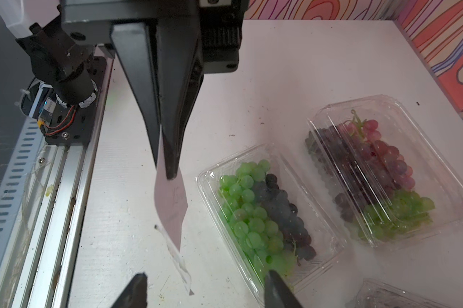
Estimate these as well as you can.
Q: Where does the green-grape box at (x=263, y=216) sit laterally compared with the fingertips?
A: 2.7 inches to the right
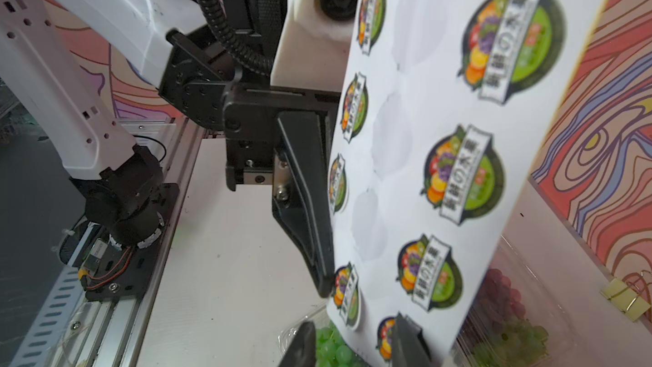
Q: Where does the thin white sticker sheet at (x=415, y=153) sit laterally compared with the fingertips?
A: 0.6 inches to the right
